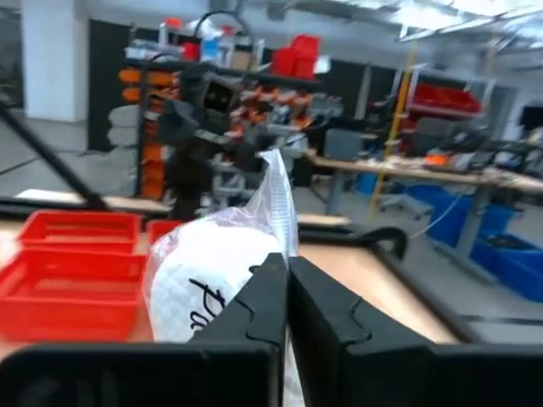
Q1. How far from the camera would you say the packet near (206, 283) is?
A1. 0.12 m

Q2. Give me the range from the camera to the spot at (460, 117).
A2. 3.80 m

Q3. Work out how far the packet near (206, 283) is from the spot at (61, 33).
A3. 5.09 m

Q4. What's the camera's distance to the spot at (348, 161)?
A4. 2.34 m

Q5. Range to the spot at (542, 80)?
A5. 4.78 m

Q6. The spot at (474, 24) nearer to the lens than the spot at (439, 267)?
A6. no

